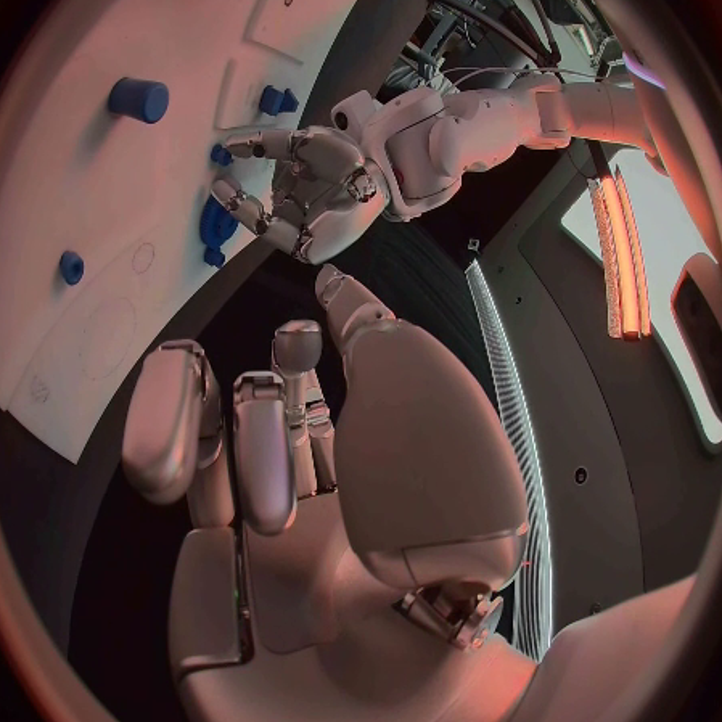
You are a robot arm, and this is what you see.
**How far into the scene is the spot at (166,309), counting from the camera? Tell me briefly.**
Roughly 0.18 metres from the viewpoint.

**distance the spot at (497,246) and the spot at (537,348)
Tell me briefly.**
roughly 1.35 metres

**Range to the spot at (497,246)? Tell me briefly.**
Looks like 2.31 metres.

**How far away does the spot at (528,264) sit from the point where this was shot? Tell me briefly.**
About 1.82 metres from the camera.

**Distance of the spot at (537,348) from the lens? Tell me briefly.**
1.52 metres or so.

